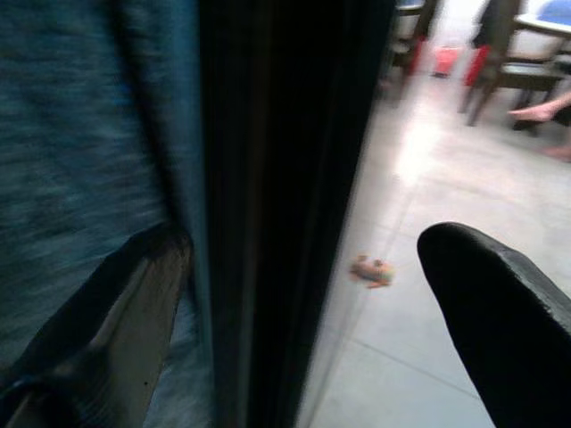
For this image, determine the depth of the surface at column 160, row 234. That's 9.1 cm.
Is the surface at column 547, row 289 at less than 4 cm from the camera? no
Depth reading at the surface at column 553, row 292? Roughly 6.7 cm from the viewpoint.
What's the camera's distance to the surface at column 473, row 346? Estimated at 8.1 cm.
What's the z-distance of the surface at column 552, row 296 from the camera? It's about 6.5 cm away.
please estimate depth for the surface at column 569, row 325 It's about 5.9 cm away.
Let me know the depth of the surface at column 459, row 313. It's roughly 8.7 cm from the lens.
